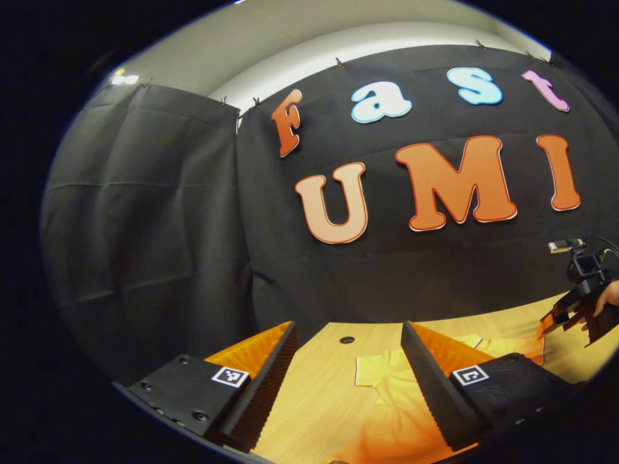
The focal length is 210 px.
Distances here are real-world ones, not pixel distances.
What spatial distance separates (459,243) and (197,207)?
1.02 meters

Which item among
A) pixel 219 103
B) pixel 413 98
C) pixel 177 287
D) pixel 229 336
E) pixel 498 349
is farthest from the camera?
pixel 219 103

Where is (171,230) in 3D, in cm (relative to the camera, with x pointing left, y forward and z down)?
(56.1, 69.8, -1.0)

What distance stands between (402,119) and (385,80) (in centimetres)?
22.9

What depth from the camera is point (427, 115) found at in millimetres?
496

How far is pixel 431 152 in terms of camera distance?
1.692 ft

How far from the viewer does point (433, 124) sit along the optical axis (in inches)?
19.45

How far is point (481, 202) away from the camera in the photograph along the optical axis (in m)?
0.46

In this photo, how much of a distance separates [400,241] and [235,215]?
752 millimetres

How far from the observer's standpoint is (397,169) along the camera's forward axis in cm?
58.8

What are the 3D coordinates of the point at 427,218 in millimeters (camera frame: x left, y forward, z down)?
(-359, 559, -51)

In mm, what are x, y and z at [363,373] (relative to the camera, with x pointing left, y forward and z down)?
(-123, 419, 434)

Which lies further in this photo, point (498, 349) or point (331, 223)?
point (331, 223)

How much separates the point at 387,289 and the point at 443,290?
0.21 meters

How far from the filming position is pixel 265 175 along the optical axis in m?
0.89

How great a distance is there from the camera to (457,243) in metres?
0.53

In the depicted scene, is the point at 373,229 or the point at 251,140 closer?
the point at 373,229

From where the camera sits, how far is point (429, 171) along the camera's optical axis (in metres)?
0.53

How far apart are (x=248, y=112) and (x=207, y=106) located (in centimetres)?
26.0

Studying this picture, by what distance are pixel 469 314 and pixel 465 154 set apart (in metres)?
0.65

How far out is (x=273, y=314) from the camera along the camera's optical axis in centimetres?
89.0

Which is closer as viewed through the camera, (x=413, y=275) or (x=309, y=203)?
(x=413, y=275)

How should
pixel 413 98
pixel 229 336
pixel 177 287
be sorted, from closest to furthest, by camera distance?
pixel 413 98, pixel 177 287, pixel 229 336
